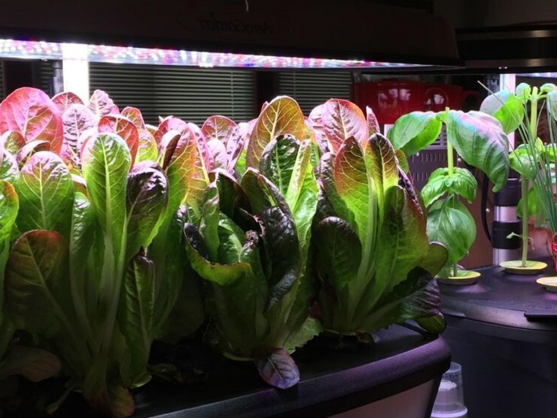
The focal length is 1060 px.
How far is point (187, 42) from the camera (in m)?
0.913
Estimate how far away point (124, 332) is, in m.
0.809
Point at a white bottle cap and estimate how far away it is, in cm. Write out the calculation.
Location: (450, 391)
Endpoints: (445, 411), (456, 363)
Apparent span = sqrt((456 - 445)^2 + (411 - 363)^2) = 49 px
True span ≈ 5.1 cm
Distance = focal length * true span / apparent span = 1060 * 5.1 / 49 = 110.3 cm
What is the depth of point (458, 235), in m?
1.180
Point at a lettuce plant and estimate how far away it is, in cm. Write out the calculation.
Location: (102, 256)
Endpoints: (90, 404), (116, 114)
Apparent span = sqrt((116 - 90)^2 + (404 - 114)^2) = 291 px
True span ≈ 21.6 cm
Distance = focal length * true span / apparent span = 1060 * 21.6 / 291 = 78.7 cm
